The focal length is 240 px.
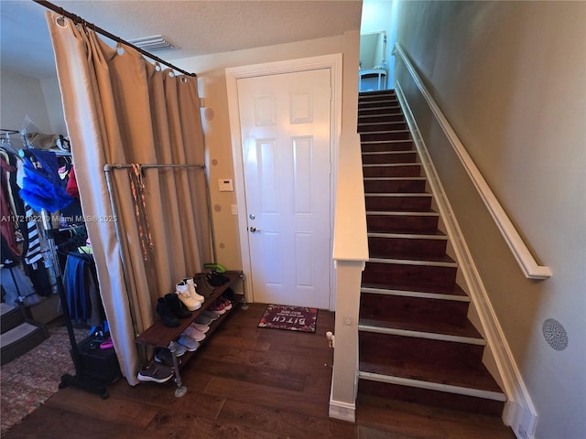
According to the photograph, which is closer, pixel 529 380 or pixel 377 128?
pixel 529 380

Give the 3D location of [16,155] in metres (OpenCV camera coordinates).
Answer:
(-2.18, -0.50, 1.86)

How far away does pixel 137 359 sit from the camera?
160 cm

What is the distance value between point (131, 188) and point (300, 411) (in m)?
1.74

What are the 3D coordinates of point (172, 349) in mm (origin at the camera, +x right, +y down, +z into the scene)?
(-757, 820, 1483)

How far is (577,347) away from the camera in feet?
3.07

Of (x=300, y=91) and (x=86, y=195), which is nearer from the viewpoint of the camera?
(x=86, y=195)

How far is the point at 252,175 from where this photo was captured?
227 centimetres

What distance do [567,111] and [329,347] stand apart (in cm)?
195

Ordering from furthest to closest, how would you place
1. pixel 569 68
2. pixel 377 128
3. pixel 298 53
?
pixel 377 128
pixel 298 53
pixel 569 68

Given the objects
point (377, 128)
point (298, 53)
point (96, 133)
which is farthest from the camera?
point (377, 128)

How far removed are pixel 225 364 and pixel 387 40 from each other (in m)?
6.41

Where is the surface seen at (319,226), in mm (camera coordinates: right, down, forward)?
(248, 65, 2238)

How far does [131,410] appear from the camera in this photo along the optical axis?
1.43 m

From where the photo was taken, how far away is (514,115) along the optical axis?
1312 millimetres

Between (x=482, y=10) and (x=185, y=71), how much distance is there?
233 centimetres

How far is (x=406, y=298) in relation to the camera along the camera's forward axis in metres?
1.63

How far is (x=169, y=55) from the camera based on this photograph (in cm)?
211

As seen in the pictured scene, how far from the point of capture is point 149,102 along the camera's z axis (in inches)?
67.0

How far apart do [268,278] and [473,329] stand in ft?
5.60

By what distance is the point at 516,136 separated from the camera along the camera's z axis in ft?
4.22

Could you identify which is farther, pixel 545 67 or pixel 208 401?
pixel 208 401

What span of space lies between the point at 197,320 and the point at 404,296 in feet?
5.59
